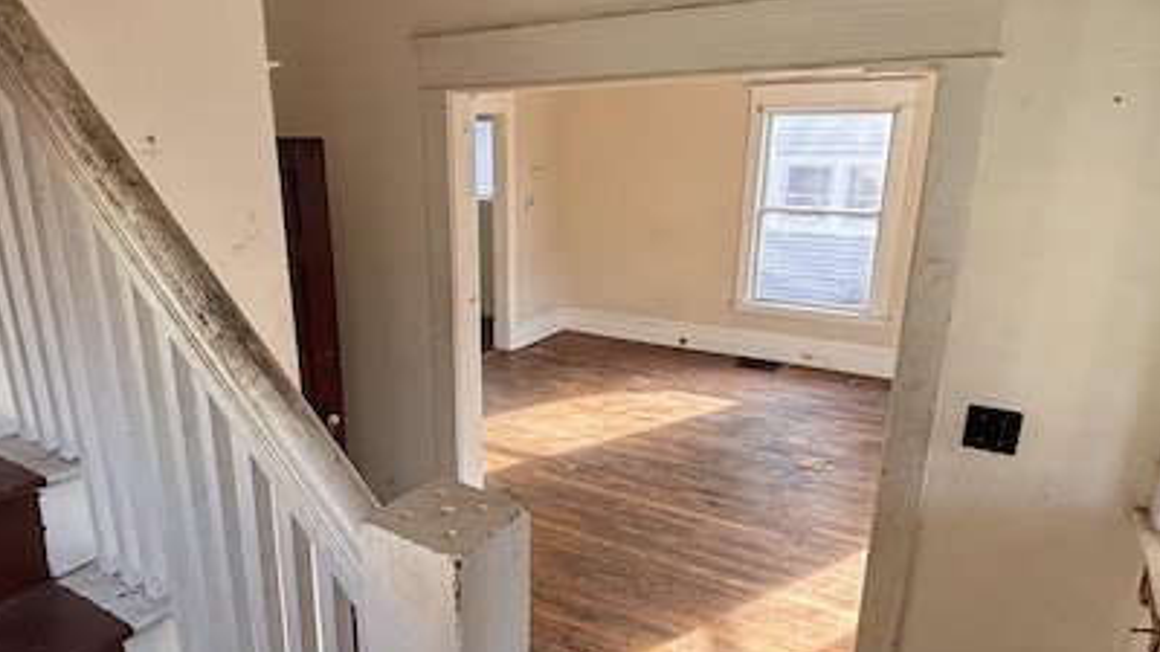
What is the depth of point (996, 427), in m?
1.77
